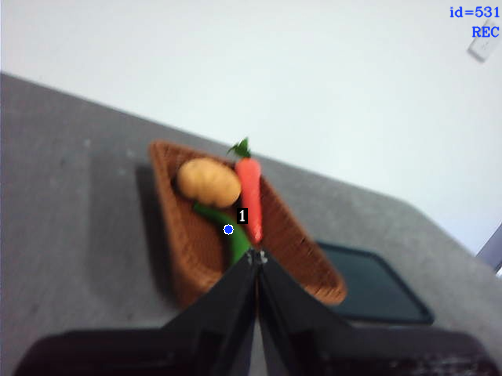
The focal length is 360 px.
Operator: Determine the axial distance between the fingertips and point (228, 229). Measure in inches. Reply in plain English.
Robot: 11.1in ahead.
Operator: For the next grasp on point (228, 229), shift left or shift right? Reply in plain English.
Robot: Looks like left.
